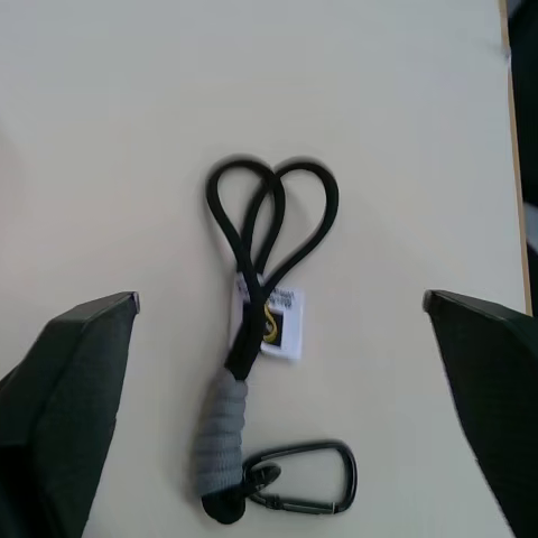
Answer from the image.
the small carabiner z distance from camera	5.9 inches.
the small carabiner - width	0.9 inches.
